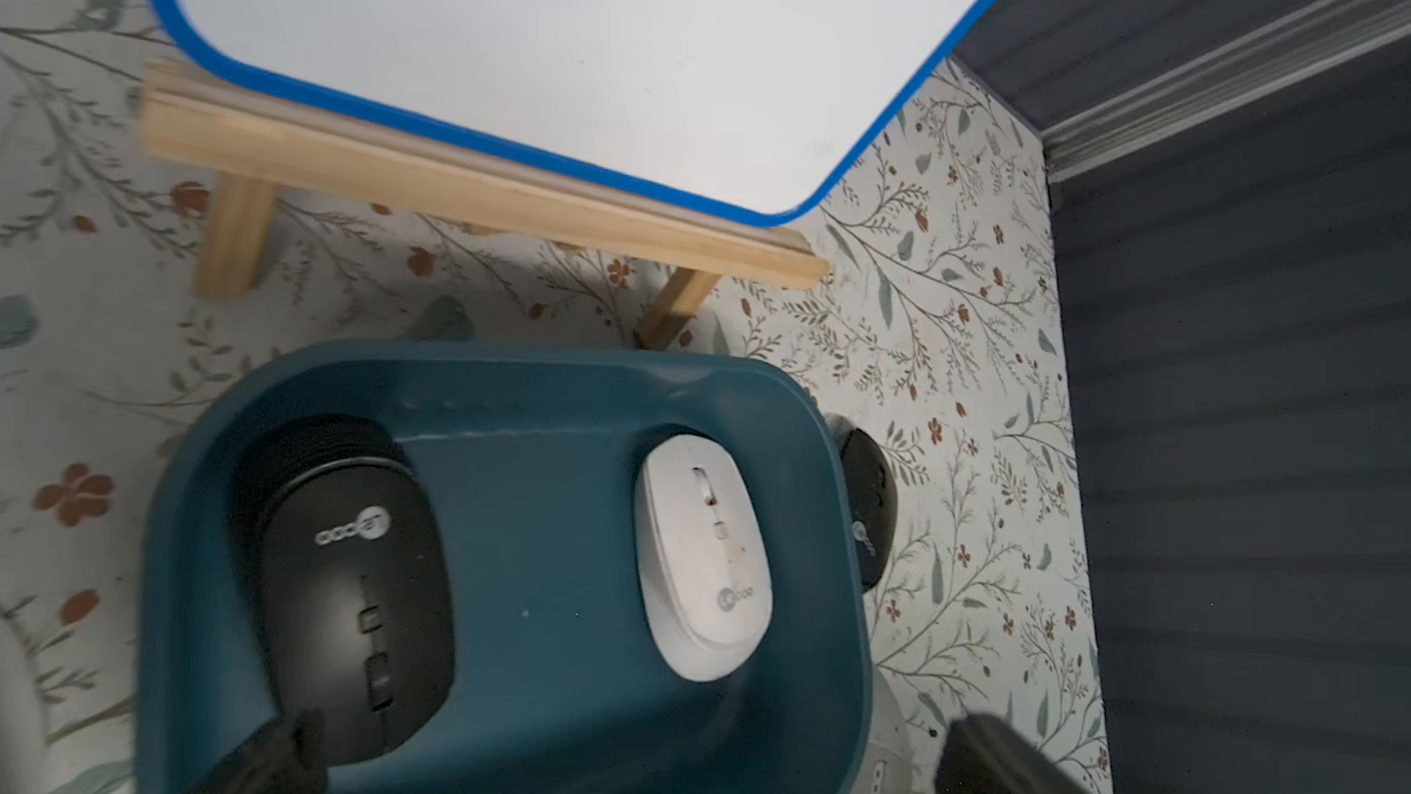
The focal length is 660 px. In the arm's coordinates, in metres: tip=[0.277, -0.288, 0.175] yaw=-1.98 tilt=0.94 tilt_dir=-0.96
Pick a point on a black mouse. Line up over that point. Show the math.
Black mouse: pixel (333, 517)
Going straight down, the gripper lands at: (369, 665)
Error right in the picture ≈ -0.017 m
Error up in the picture ≈ 0.039 m
Picture right, in the arm's axes = (cos(yaw), sin(yaw)) = (cos(-1.98), sin(-1.98)) = (-0.398, -0.917)
Picture up, in the arm's axes = (-sin(yaw), cos(yaw)) = (0.917, -0.398)
Move = error right × picture right + error up × picture up = -0.017 × (-0.398, -0.917) + 0.039 × (0.917, -0.398) = (0.043, 0.000) m
Goal = tip + move = (0.277, -0.288) + (0.043, 0.000) = (0.320, -0.288) m
Length of the move = √(0.043² + 0.000²) = 0.043 m
Lined up before moving (within 0.02 m)? 0.043 ≥ 0.02, so no
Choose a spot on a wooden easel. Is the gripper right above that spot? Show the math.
Wooden easel: pixel (267, 142)
Going straight down, the gripper lands at: (369, 665)
Error right in the picture ≈ -0.053 m
Error up in the picture ≈ 0.114 m
Picture right, in the arm's axes = (cos(yaw), sin(yaw)) = (cos(-1.98), sin(-1.98)) = (-0.398, -0.917)
Picture up, in the arm's axes = (-sin(yaw), cos(yaw)) = (0.917, -0.398)
Move = error right × picture right + error up × picture up = -0.053 × (-0.398, -0.917) + 0.114 × (0.917, -0.398) = (0.126, 0.003) m
Goal = tip + move = (0.277, -0.288) + (0.126, 0.003) = (0.403, -0.285) m
Length of the move = √(0.126² + 0.003²) = 0.126 m
Lined up (within 0.02 m)? 0.126 ≥ 0.02, so no
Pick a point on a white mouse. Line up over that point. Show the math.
White mouse: pixel (705, 579)
Going straight down, the gripper lands at: (369, 665)
Error right in the picture ≈ 0.130 m
Error up in the picture ≈ 0.024 m
Picture right, in the arm's axes = (cos(yaw), sin(yaw)) = (cos(-1.98), sin(-1.98)) = (-0.398, -0.917)
Picture up, in the arm's axes = (-sin(yaw), cos(yaw)) = (0.917, -0.398)
Move = error right × picture right + error up × picture up = 0.130 × (-0.398, -0.917) + 0.024 × (0.917, -0.398) = (-0.030, -0.129) m
Goal = tip + move = (0.277, -0.288) + (-0.030, -0.129) = (0.247, -0.417) m
Length of the move = √((-0.030)² + (-0.129)²) = 0.132 m
Lined up before moving (within 0.02 m)? 0.132 ≥ 0.02, so no
